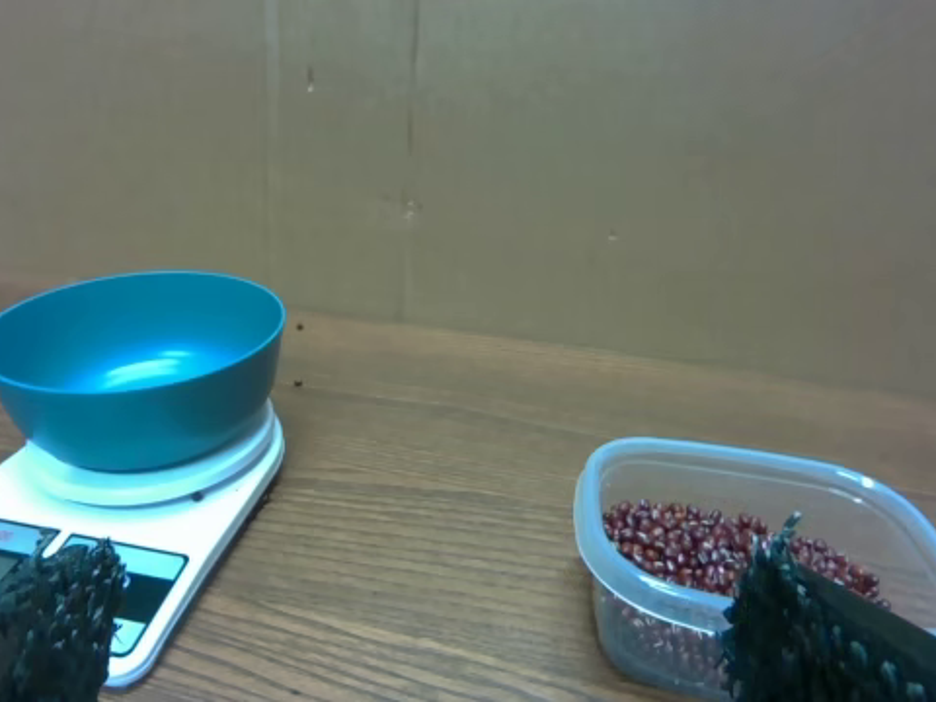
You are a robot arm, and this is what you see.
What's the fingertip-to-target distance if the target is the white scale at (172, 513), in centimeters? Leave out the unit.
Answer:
28.5
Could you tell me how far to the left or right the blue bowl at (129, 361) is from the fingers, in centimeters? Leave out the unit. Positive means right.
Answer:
-21.3
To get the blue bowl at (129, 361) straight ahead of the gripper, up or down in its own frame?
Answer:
down
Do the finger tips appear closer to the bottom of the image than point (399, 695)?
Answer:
no
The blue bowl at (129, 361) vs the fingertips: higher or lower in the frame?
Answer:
higher
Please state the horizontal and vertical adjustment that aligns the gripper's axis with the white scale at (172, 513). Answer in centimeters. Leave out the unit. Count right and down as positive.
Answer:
-14.1, 15.0
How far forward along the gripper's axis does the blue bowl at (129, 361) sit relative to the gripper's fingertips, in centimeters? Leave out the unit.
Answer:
32.0
